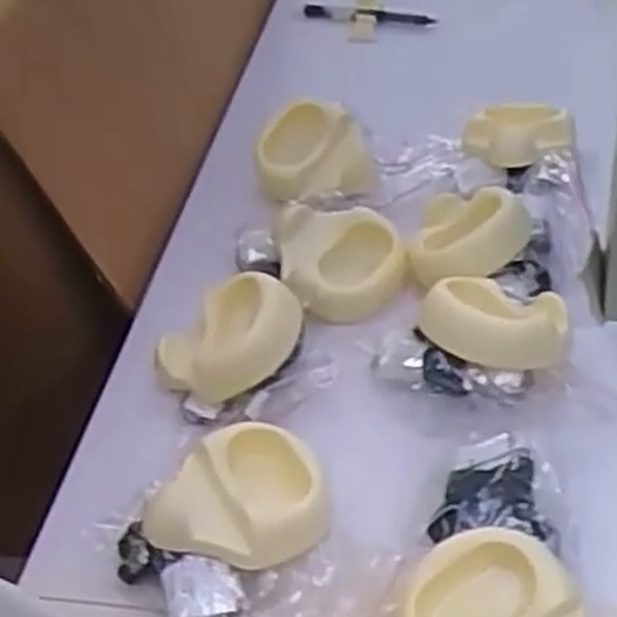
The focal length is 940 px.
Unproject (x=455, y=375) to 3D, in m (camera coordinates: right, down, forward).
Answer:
(0.067, 0.031, 0.427)

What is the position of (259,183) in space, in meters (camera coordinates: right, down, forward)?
(-0.030, -0.078, 0.582)

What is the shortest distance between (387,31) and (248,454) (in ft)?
1.438

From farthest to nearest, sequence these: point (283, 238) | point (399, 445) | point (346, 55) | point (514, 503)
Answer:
point (346, 55) > point (283, 238) > point (399, 445) > point (514, 503)

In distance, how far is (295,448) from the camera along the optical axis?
0.410m

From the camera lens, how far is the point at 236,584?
385 millimetres

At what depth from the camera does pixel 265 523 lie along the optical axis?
38.6cm

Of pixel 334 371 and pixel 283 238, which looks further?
pixel 283 238

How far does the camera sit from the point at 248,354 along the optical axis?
0.442m

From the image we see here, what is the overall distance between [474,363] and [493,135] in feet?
0.627

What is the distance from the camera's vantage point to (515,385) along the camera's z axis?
425 millimetres

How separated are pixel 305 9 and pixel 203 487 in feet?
1.560

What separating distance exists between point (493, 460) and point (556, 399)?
0.053 metres

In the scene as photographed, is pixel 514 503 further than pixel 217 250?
No

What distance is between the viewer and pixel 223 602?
0.373 metres

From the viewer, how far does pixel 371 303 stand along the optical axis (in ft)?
1.627

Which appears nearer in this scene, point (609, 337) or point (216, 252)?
point (609, 337)

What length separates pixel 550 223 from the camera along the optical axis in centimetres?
50.7

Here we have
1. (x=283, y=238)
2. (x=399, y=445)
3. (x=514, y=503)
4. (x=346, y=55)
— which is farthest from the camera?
(x=346, y=55)

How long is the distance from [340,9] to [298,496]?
0.479m

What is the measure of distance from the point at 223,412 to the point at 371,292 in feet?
0.337

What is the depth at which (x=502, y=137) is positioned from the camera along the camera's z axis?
556 mm

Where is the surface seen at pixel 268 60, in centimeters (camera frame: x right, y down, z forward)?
(-3.4, -20.6, 77.6)
